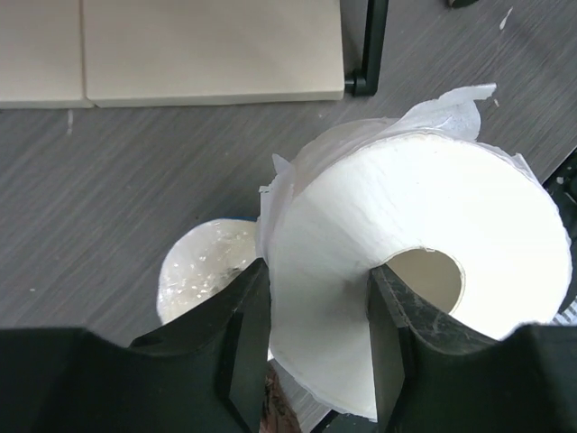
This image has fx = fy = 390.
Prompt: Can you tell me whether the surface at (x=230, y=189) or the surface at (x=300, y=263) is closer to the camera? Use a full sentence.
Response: Comparing the surface at (x=230, y=189) and the surface at (x=300, y=263), the smaller distance from the camera belongs to the surface at (x=300, y=263).

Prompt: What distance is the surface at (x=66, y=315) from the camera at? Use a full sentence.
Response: The depth of the surface at (x=66, y=315) is 385 mm.

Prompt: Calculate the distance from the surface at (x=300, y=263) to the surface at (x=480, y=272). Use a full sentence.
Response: The vector from the surface at (x=300, y=263) to the surface at (x=480, y=272) has a length of 66 mm.

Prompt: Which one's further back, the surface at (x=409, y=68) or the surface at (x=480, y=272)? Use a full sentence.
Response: Measured from the camera, the farther of the surface at (x=409, y=68) and the surface at (x=480, y=272) is the surface at (x=409, y=68).

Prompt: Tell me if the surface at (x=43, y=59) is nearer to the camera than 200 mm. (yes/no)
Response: No

